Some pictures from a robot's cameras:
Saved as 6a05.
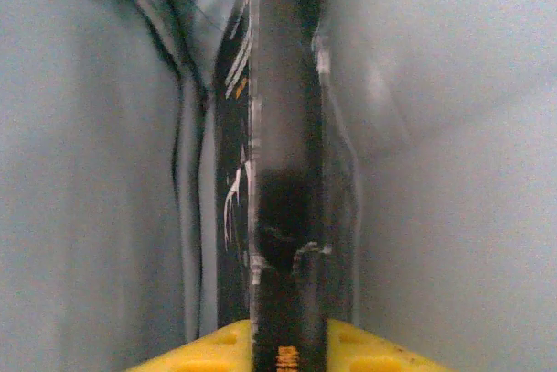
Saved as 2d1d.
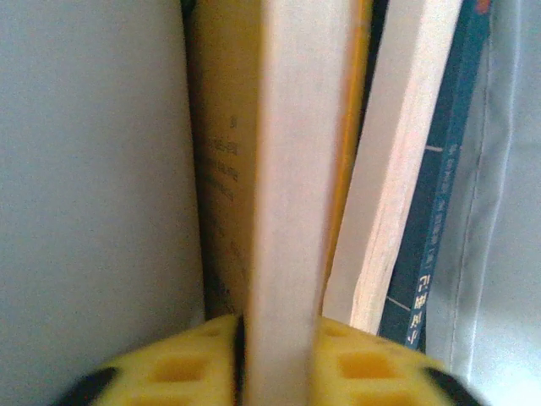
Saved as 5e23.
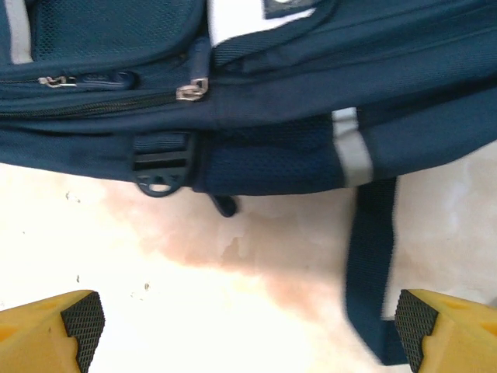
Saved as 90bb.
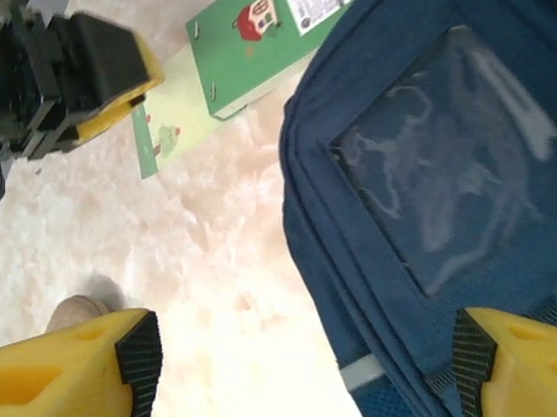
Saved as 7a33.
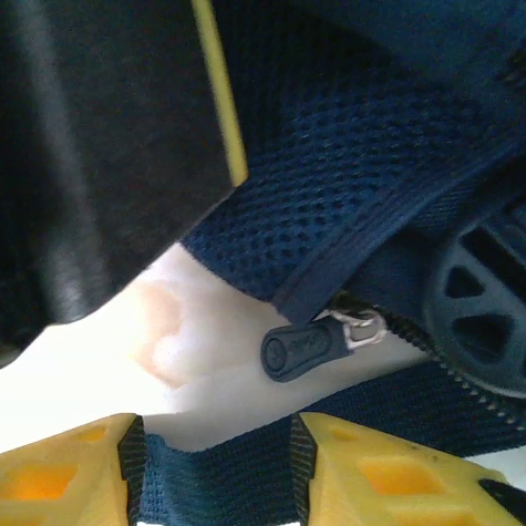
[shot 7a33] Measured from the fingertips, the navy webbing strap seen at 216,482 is 31 millimetres away.
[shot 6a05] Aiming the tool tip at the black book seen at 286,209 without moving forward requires 1 millimetre to the left and 44 millimetres up.
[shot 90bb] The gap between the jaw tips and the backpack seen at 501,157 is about 111 millimetres.
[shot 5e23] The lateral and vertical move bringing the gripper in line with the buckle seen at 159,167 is 48 millimetres to the left and 12 millimetres up.
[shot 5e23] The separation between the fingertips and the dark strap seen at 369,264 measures 103 millimetres.
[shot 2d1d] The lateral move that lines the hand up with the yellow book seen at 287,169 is 3 millimetres to the right.
